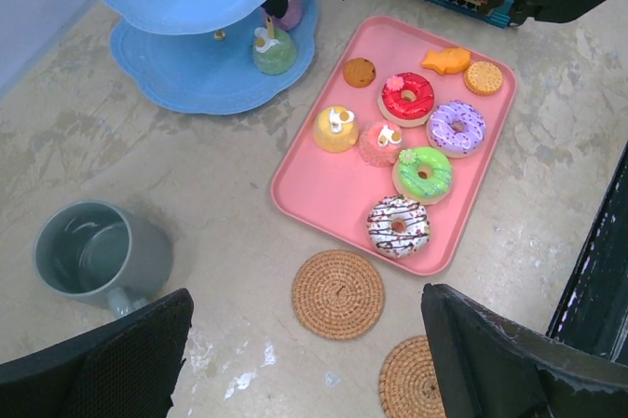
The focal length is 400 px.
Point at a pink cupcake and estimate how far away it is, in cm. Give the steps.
Pixel: (381, 146)
Endpoints: (381, 121), (381, 166)
Apparent size = 166 - 121 = 45 px
Real size ≈ 5.1 cm
Depth = focal length * real size / apparent size = 400 * 5.1 / 45 = 45.3 cm
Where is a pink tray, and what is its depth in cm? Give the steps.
Pixel: (329, 188)
Endpoints: (315, 102), (482, 180)
Apparent size = sqrt((482 - 315)^2 + (180 - 102)^2) = 184 px
Real size ≈ 22.5 cm
Depth = focal length * real size / apparent size = 400 * 22.5 / 184 = 48.9 cm
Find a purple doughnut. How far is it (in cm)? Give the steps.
Pixel: (457, 143)
Endpoints: (434, 111), (478, 144)
Apparent size = sqrt((478 - 434)^2 + (144 - 111)^2) = 55 px
Real size ≈ 6.4 cm
Depth = focal length * real size / apparent size = 400 * 6.4 / 55 = 46.5 cm
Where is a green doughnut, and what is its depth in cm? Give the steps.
Pixel: (422, 169)
Endpoints: (395, 166), (451, 180)
Apparent size = sqrt((451 - 395)^2 + (180 - 166)^2) = 58 px
Real size ≈ 6.4 cm
Depth = focal length * real size / apparent size = 400 * 6.4 / 58 = 44.1 cm
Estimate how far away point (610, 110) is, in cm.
51.8
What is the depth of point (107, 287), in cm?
35.1
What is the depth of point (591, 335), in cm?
43.3
